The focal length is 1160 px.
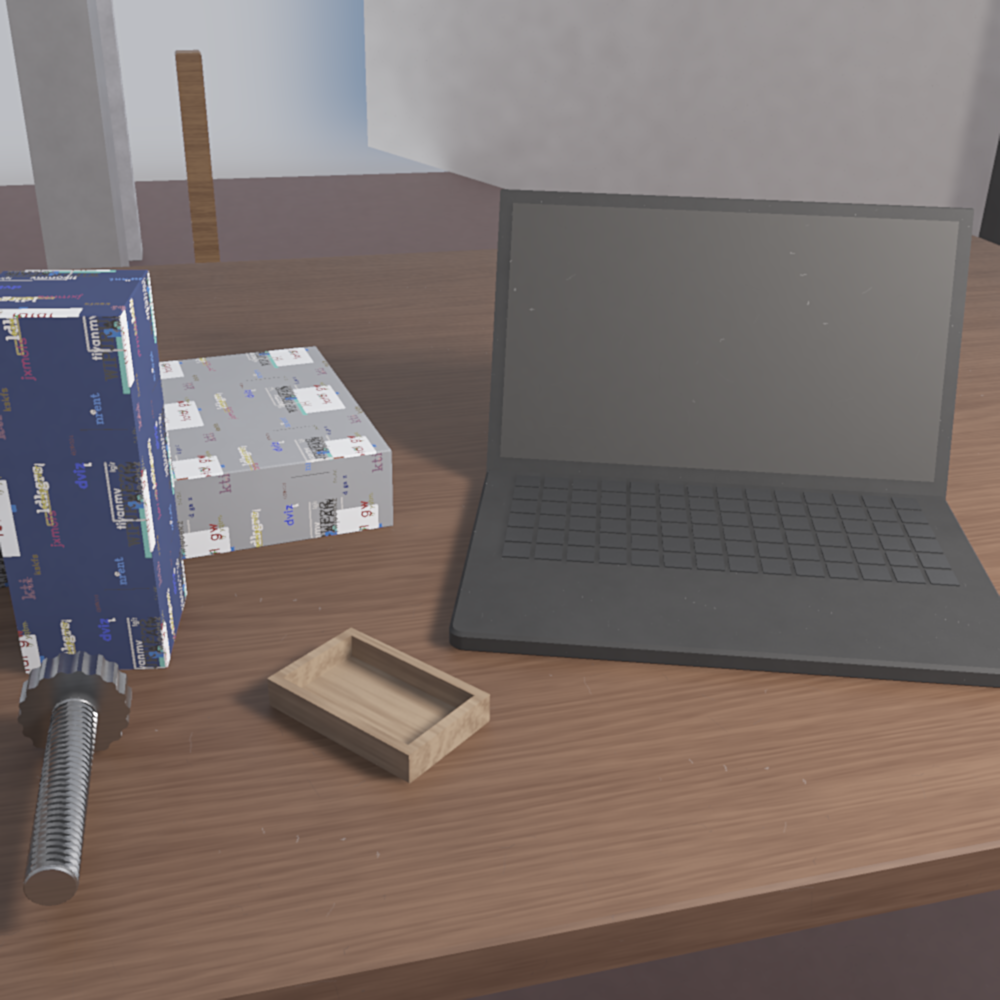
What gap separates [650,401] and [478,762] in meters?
0.32

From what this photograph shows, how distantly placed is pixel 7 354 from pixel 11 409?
2.6 cm

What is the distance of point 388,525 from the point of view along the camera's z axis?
0.74 meters

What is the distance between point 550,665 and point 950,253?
0.39 meters

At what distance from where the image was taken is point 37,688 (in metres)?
0.51

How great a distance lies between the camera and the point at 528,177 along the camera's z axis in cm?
472.5

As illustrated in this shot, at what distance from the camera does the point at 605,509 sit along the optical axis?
2.423ft

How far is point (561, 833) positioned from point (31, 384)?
307mm

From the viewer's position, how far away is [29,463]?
0.54 metres

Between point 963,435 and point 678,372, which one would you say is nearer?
point 678,372

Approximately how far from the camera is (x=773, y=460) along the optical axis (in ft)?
2.54

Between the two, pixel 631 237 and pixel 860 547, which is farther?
pixel 631 237

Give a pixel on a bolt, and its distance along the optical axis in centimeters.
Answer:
(71,725), 50.1 centimeters

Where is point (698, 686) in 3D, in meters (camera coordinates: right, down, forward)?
(0.101, 0.095, 0.592)

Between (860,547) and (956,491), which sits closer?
(860,547)

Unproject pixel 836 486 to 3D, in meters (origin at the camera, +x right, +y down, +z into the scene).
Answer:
(0.224, -0.009, 0.773)

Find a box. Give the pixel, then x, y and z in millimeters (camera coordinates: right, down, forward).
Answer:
[87,469], at (-193, -14, 542)

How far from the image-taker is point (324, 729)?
0.55 meters

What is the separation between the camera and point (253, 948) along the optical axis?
43.7 centimetres
